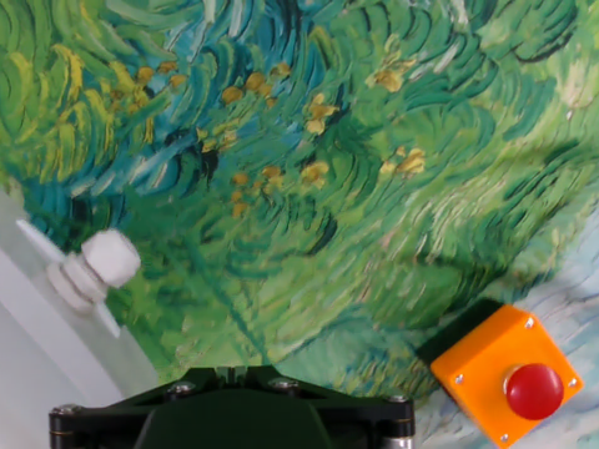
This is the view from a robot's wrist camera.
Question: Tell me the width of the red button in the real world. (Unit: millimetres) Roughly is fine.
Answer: 38 millimeters

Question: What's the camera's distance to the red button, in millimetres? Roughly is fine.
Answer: 383 millimeters

